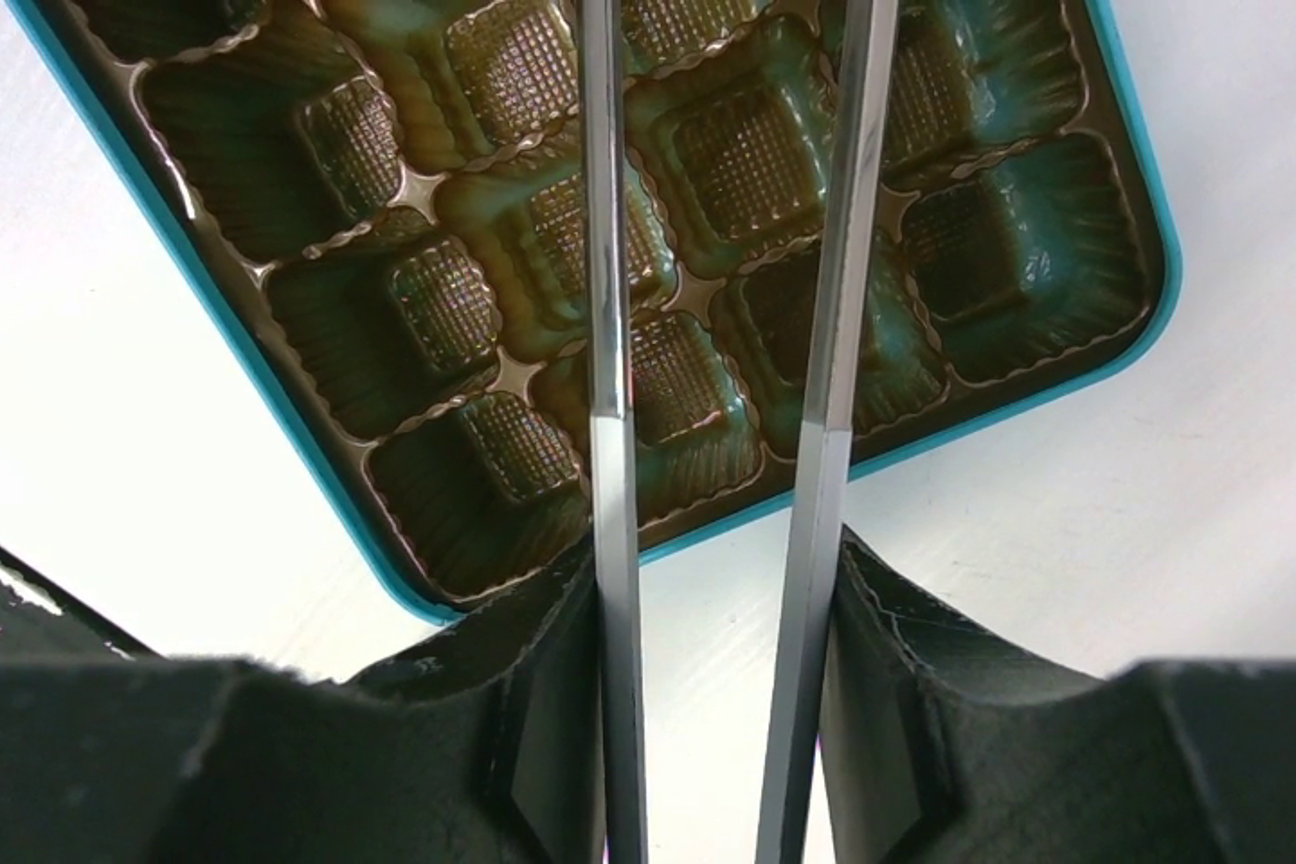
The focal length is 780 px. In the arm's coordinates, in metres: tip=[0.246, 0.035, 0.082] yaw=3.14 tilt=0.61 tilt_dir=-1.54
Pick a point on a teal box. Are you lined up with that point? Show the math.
Teal box: at (1118, 342)
Where the gripper would land if lowered straight down: (720, 469)
Offset right in the image: about 0.082 m
Offset up in the image: about 0.032 m
Image right, in the arm's axes = (cos(yaw), sin(yaw)) = (cos(3.14), sin(3.14)) = (-1.000, 0.002)
Image up, in the arm's axes = (-sin(yaw), cos(yaw)) = (-0.002, -1.000)
Move = offset right * image right + offset up * image up = 0.082 * (-1.000, 0.002) + 0.032 * (-0.002, -1.000) = (-0.082, -0.032) m
Goal = tip + move = (0.246, 0.035) + (-0.082, -0.032) = (0.164, 0.003) m
Length of the move = sqrt((-0.082)^2 + (-0.032)^2) = 0.088 m
Lined up (within 0.02 m)? 0.088 >= 0.02, so no
